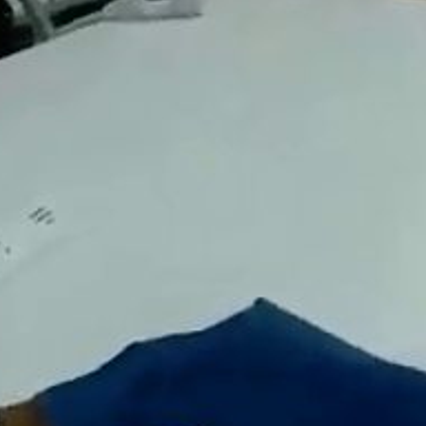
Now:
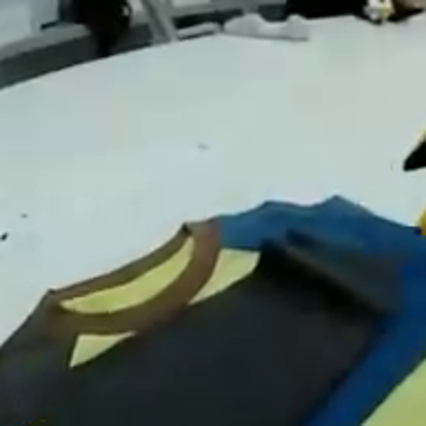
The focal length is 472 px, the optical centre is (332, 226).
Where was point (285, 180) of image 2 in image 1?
[165, 272]
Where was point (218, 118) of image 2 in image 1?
[70, 151]
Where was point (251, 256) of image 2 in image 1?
out of view
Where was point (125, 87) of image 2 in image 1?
out of view
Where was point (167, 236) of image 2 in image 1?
out of view
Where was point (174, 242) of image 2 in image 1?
out of view
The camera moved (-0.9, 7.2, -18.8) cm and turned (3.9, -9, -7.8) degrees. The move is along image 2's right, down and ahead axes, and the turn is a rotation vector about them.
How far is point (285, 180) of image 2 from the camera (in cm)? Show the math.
In image 1: (165, 272)
Lens distortion: too large to triangulate
Depth by eye ~ 42.7 cm
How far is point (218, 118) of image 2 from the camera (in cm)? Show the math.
In image 1: (70, 151)
Lens distortion: too large to triangulate
Depth by eye ~ 56.2 cm
